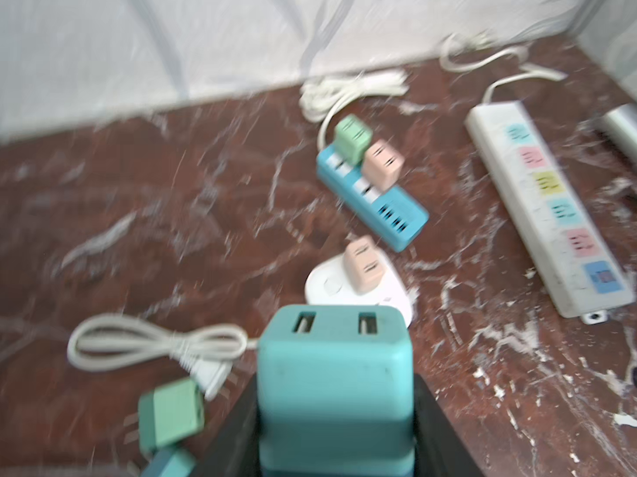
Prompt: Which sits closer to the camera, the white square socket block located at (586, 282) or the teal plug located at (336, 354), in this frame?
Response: the teal plug

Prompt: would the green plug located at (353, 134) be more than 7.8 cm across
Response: no

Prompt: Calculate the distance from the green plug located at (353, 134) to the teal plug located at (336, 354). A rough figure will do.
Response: approximately 31 cm

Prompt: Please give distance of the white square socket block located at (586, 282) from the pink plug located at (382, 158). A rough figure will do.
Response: approximately 27 cm

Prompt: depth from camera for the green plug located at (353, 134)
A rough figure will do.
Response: approximately 35 cm

